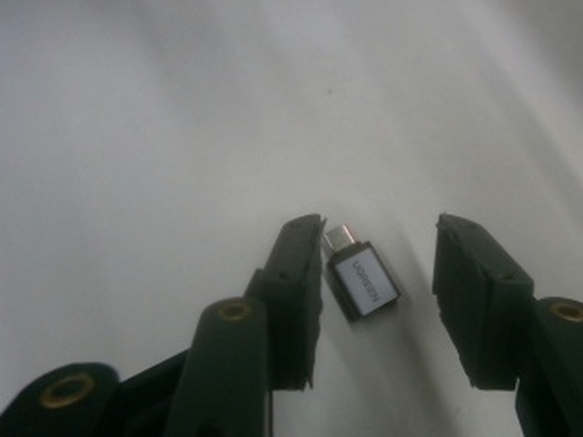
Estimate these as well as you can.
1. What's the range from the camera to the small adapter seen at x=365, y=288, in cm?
The depth is 11.0 centimetres.
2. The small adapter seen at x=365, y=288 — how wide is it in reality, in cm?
Somewhere near 1.4 centimetres.
